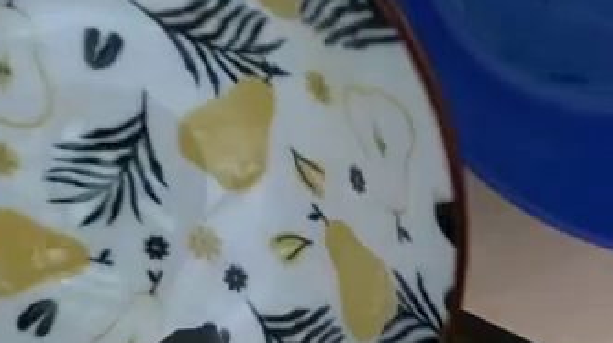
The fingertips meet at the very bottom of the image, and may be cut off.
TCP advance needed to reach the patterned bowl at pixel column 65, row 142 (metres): 0.028
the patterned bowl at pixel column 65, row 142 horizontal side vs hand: left
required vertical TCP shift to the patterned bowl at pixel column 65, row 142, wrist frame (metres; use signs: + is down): -0.030
